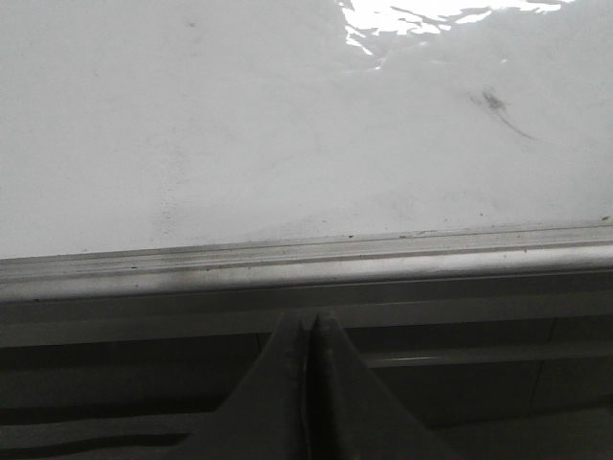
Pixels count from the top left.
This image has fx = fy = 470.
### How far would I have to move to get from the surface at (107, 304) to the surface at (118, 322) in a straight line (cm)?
Somewhere around 0.9 cm.

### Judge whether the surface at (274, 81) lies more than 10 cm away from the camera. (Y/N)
Y

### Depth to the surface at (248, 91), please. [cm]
About 20.4 cm.

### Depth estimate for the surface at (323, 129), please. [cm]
20.1 cm, roughly.

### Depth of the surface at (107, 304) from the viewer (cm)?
I'd estimate 19.5 cm.

